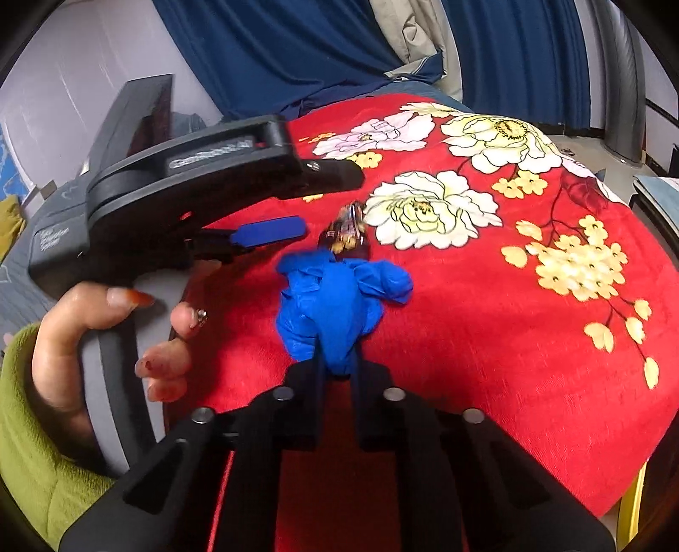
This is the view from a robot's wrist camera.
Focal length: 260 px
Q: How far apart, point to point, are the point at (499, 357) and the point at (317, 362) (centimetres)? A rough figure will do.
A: Around 8 centimetres
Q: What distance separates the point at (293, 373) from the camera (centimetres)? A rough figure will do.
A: Around 9 centimetres
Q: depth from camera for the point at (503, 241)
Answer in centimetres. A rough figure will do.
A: Around 14 centimetres
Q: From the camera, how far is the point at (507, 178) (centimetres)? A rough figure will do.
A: Around 18 centimetres
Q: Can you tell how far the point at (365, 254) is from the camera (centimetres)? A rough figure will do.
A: Around 16 centimetres
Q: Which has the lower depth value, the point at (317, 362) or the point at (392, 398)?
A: The point at (392, 398)
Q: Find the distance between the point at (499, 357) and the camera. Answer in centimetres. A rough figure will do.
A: Around 10 centimetres
